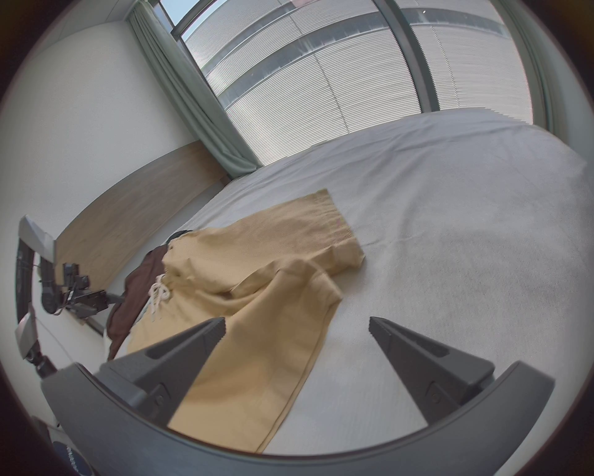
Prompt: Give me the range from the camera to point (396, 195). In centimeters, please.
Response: 20 cm.

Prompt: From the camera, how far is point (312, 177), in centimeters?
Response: 42 cm.

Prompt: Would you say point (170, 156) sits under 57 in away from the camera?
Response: Yep.

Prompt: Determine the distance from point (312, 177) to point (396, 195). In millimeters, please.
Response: 264 mm.

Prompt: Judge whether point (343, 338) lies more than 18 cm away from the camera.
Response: Nope.

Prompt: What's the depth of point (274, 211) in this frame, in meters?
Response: 0.31 m.

